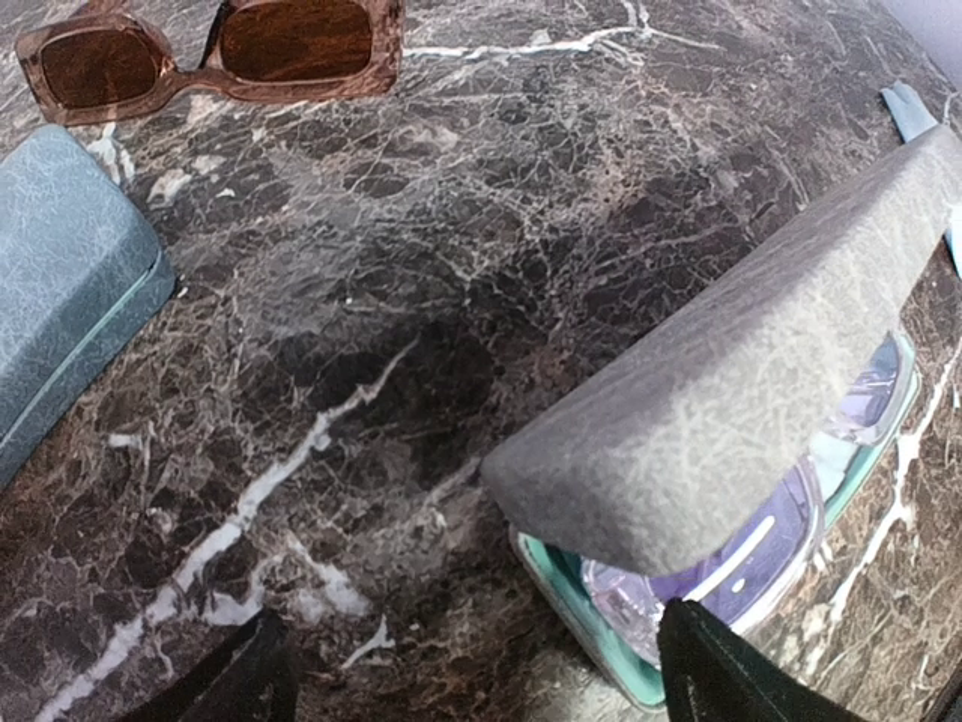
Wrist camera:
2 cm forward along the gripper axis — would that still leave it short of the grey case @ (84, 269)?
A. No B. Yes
B
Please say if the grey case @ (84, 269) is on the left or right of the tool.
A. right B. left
B
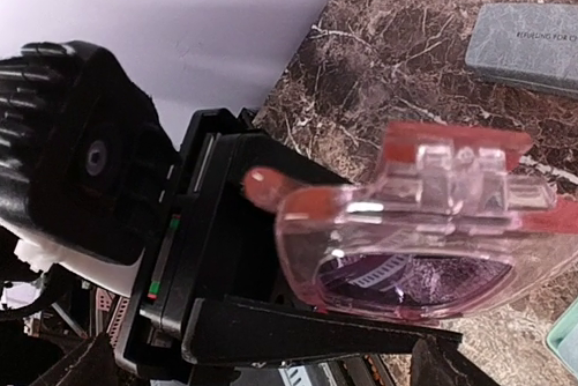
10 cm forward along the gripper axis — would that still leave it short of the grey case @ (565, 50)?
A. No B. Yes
B
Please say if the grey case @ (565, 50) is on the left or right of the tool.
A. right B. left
A
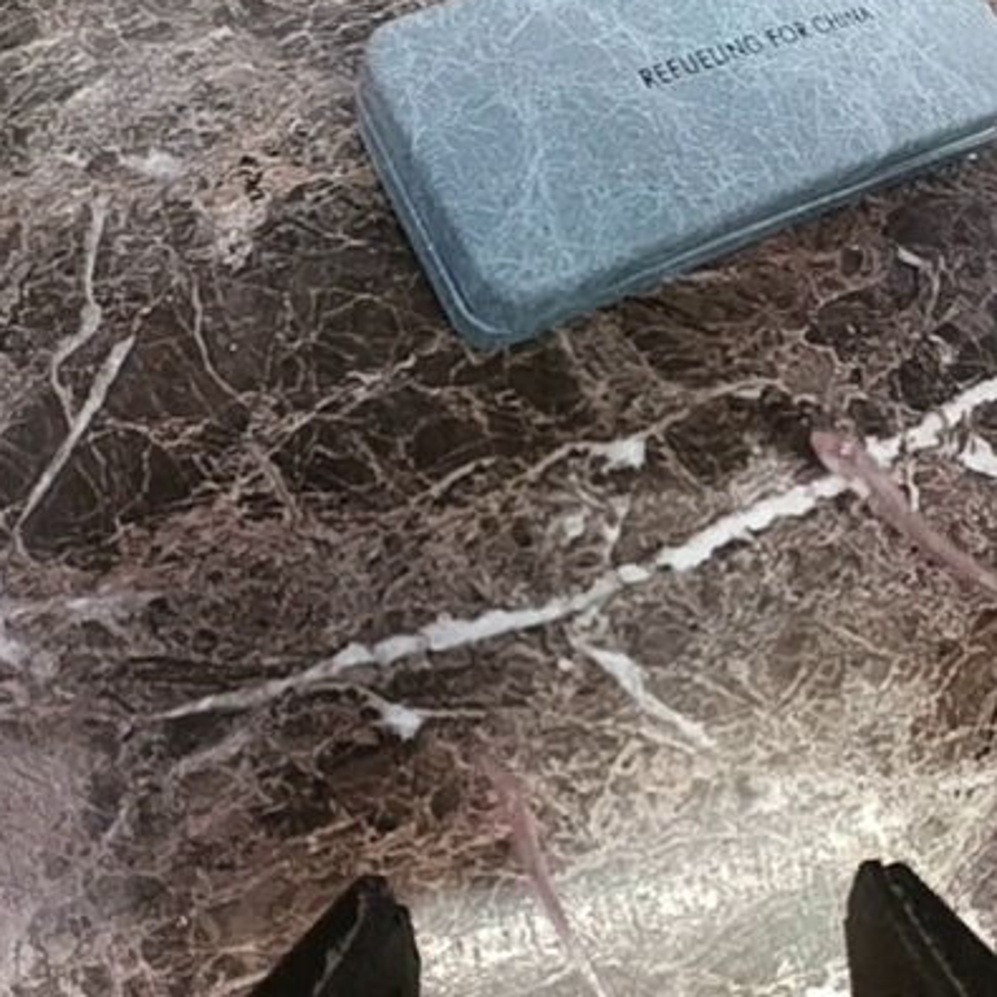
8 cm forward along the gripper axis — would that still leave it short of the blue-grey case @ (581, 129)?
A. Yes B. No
A
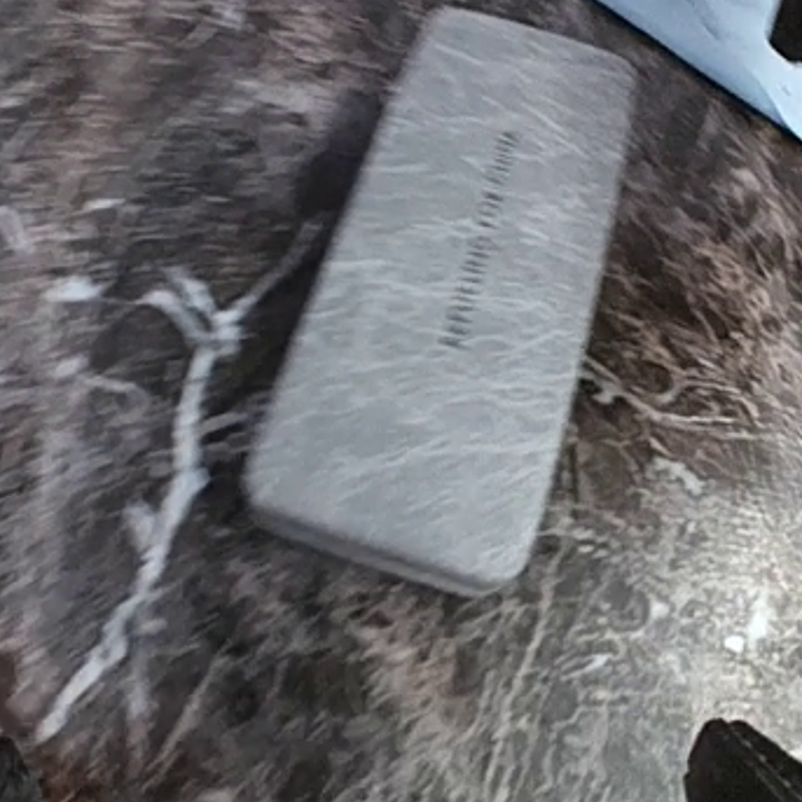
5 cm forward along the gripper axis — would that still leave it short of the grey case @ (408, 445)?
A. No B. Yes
B
